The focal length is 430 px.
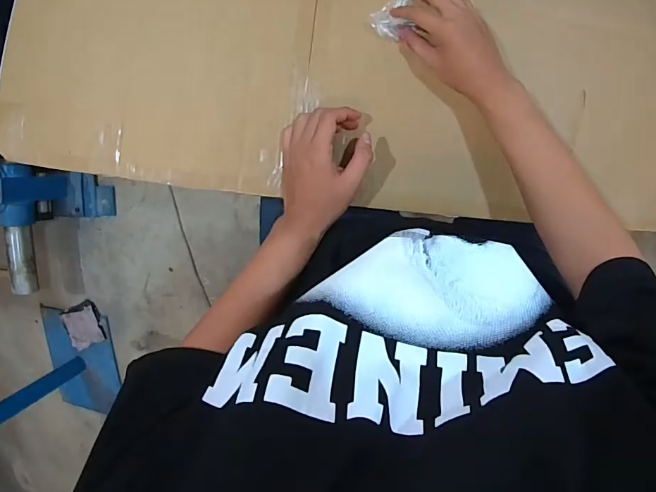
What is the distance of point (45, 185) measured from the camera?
1200 millimetres

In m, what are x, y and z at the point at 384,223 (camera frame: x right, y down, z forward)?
(0.073, -0.029, 0.560)

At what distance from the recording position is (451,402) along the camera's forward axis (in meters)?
0.308

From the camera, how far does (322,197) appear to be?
473 mm

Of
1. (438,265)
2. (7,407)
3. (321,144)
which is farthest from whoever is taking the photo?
(7,407)

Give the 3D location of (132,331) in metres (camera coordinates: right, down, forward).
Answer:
(-0.689, 0.326, 1.412)

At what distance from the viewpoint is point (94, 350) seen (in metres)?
1.475

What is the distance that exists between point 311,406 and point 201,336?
0.709 feet

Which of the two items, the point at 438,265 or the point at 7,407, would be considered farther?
the point at 7,407

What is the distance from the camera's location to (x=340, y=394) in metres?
0.296

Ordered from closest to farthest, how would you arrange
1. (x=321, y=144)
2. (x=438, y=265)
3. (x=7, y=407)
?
(x=438, y=265)
(x=321, y=144)
(x=7, y=407)

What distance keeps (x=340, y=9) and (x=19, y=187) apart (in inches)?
45.81

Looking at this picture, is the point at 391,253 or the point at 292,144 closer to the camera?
the point at 391,253

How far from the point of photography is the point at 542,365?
0.933 feet

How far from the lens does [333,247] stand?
503 mm

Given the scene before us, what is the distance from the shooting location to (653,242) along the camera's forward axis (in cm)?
110.7

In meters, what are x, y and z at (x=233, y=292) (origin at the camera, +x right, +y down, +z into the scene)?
(-0.106, 0.054, 0.480)

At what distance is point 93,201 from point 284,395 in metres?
1.335

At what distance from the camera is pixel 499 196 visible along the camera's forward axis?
1.627ft

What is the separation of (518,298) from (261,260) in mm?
275

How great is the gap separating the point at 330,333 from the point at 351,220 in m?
0.234

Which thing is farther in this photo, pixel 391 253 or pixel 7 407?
pixel 7 407

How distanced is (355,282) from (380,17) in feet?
1.093
